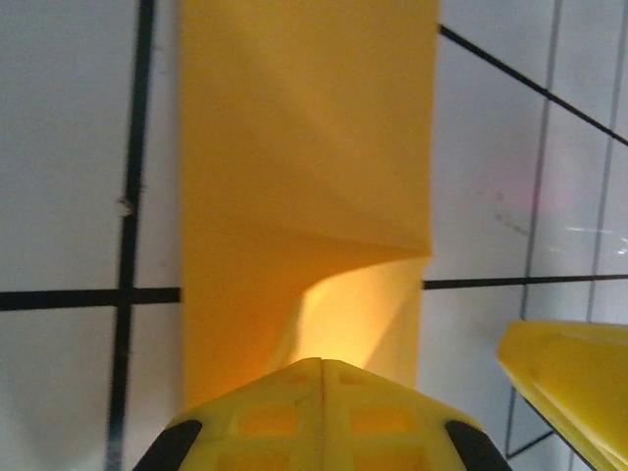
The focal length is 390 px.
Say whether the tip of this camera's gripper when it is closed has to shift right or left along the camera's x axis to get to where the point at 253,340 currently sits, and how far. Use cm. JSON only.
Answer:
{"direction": "left", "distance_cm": 1.8}

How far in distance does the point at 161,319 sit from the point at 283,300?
0.04 m

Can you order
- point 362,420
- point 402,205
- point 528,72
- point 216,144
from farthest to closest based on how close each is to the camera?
point 528,72
point 402,205
point 216,144
point 362,420

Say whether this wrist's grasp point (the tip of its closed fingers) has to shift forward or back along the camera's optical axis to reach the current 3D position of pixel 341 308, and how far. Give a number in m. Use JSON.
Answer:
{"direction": "forward", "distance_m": 0.038}

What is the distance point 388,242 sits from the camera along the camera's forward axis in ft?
0.47

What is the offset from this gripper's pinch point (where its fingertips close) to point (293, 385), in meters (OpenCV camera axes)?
(-0.005, -0.005, -0.016)

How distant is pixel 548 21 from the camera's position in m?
0.20

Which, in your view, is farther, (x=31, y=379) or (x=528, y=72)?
(x=528, y=72)

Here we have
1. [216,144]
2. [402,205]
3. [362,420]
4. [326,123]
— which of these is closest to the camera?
[362,420]

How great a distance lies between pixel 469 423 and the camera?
0.06 meters

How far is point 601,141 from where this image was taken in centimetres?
25.6

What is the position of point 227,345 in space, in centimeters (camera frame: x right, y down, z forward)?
(-2.3, 3.0, 10.7)

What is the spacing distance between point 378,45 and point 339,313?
91mm

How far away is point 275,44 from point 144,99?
0.132 ft

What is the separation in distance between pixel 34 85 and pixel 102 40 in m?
0.02

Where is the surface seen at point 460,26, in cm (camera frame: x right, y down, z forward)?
(6.0, -8.5, 15.6)

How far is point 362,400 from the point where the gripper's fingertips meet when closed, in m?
0.02

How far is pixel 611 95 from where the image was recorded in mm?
258

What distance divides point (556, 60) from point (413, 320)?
0.17 metres

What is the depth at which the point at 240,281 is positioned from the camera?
0.11 meters

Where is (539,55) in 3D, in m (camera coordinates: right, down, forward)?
(0.116, -0.093, 0.196)

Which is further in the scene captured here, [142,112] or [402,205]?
[402,205]

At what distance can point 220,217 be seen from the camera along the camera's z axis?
4.04 inches

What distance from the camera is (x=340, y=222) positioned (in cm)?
12.8

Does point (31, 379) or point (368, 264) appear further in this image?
point (368, 264)

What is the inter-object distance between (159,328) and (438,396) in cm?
12.8

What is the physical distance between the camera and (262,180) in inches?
4.30
